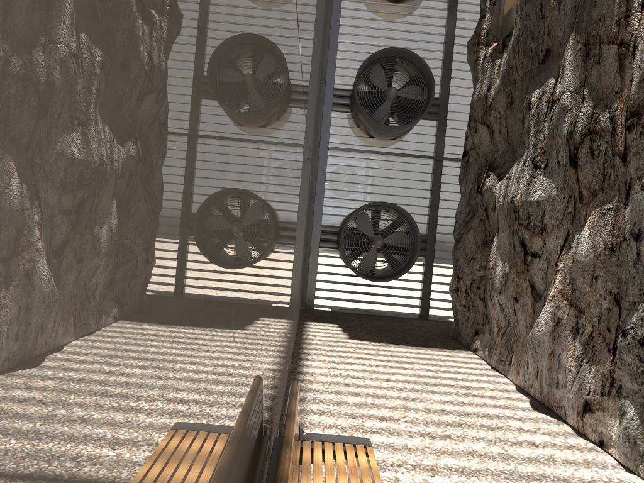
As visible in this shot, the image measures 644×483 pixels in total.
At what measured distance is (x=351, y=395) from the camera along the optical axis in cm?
591

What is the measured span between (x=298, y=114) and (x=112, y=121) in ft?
8.88

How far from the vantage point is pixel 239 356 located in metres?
1.30

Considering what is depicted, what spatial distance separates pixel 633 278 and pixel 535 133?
284 centimetres

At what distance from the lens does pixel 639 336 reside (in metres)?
4.55

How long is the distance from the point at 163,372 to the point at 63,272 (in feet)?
0.94

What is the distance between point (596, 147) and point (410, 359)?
3893 mm

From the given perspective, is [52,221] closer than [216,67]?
Yes

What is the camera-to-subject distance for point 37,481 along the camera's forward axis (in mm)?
324

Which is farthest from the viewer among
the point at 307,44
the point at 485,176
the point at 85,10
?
the point at 485,176

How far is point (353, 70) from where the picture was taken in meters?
12.5

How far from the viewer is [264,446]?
2650 millimetres

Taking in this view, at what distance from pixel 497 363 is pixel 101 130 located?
811 cm

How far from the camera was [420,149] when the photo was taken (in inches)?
492

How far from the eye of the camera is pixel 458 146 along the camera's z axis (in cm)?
1228

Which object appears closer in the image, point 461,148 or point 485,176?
point 485,176

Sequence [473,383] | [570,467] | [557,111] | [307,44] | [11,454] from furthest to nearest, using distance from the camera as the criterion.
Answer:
[473,383], [557,111], [570,467], [307,44], [11,454]

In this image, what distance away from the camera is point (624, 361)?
4.75 meters

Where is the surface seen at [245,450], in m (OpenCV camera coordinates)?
(-0.23, 0.62, 1.67)

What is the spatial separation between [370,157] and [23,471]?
12.4 meters

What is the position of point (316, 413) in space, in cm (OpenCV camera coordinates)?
(-6, 161, 522)

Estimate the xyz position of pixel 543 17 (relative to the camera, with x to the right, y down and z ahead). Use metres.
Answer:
(2.91, -2.94, 7.31)
